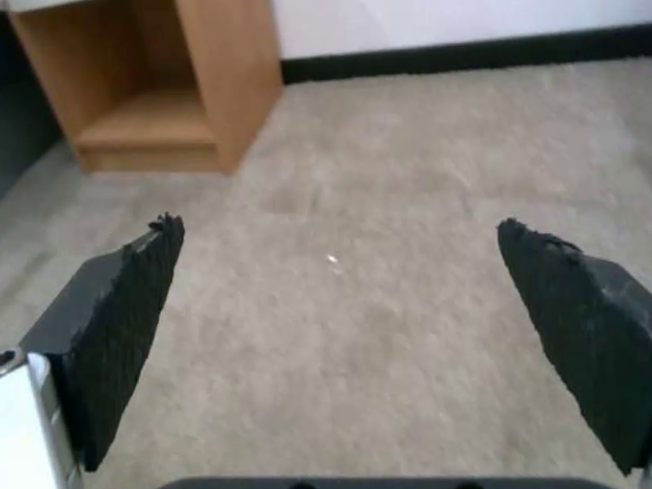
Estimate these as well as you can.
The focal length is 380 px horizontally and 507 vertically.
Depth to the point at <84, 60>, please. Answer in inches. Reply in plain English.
The estimated depth of the point at <84, 60> from the camera is 32.8 inches.
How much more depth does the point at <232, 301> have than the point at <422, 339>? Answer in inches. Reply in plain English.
The distance from the camera to the point at <232, 301> minus the distance to the point at <422, 339> comes out to 3.4 inches.
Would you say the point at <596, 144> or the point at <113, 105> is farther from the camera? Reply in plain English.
Looking at the point at <596, 144> and the point at <113, 105>, the one further back is the point at <113, 105>.
